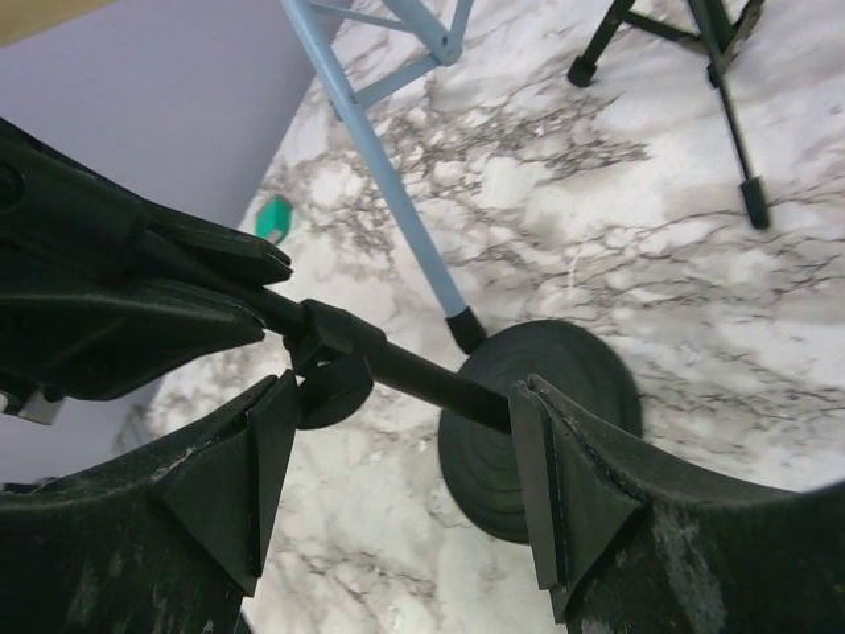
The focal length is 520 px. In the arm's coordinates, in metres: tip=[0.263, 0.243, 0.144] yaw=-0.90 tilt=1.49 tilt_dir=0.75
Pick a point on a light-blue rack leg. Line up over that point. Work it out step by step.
Light-blue rack leg: pixel (444, 45)
Going straight down, the gripper lands at: (613, 483)
Offset right in the image ≈ -0.026 m
Offset up in the image ≈ 0.302 m
Image right, in the arm's axes = (cos(yaw), sin(yaw)) = (cos(-0.90), sin(-0.90)) = (0.622, -0.783)
Image up, in the arm's axes = (-sin(yaw), cos(yaw)) = (0.783, 0.622)
Move = offset right × image right + offset up × image up = -0.026 × (0.622, -0.783) + 0.302 × (0.783, 0.622) = (0.220, 0.208) m
Goal = tip + move = (0.263, 0.243) + (0.220, 0.208) = (0.483, 0.451) m
Length of the move = √(0.220² + 0.208²) = 0.303 m
Already lined up (within 0.02 m)? 0.303 ≥ 0.02, so no
